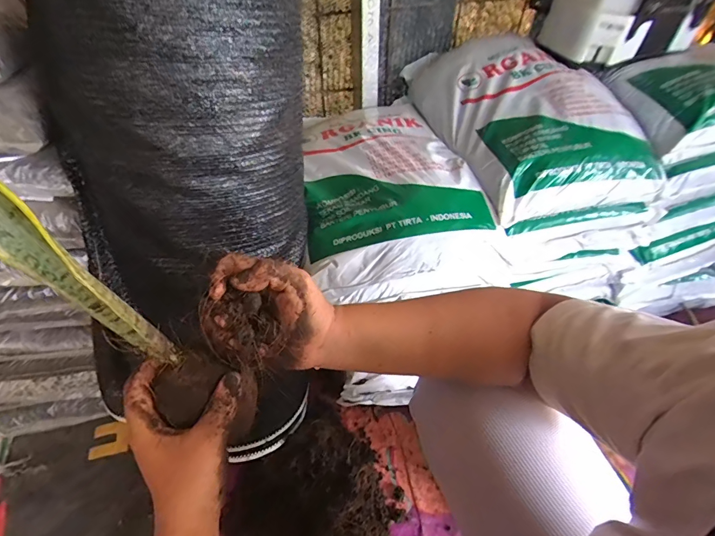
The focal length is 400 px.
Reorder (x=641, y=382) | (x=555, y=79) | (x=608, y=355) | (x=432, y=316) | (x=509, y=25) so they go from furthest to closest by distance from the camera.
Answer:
(x=509, y=25), (x=555, y=79), (x=432, y=316), (x=608, y=355), (x=641, y=382)

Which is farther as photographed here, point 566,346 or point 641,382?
point 566,346

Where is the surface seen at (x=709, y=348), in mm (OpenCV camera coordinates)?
(205, 47, 236)

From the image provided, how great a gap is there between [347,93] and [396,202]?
43.3cm

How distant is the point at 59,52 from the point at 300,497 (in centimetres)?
72.5

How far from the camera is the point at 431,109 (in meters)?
0.779

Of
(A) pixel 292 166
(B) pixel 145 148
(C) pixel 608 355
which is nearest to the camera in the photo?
(C) pixel 608 355

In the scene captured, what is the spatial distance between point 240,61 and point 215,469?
1.217 ft

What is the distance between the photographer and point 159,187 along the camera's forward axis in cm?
43.4

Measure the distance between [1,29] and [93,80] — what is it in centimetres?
17.5

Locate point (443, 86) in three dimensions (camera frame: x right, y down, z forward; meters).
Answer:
(0.165, -0.350, 0.780)

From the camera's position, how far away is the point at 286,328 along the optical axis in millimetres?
322

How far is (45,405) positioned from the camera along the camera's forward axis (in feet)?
2.623

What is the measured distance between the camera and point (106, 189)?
460 millimetres

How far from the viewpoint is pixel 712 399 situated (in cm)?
21.6

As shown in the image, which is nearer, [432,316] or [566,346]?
[566,346]

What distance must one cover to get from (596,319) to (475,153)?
44.0 cm

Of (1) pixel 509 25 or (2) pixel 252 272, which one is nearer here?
(2) pixel 252 272

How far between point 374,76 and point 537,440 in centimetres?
71.1

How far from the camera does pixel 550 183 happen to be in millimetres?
626

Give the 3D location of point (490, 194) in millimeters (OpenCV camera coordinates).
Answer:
(211, -116, 639)

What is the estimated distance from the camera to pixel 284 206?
53.3 cm

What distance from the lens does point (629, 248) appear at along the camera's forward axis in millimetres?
787
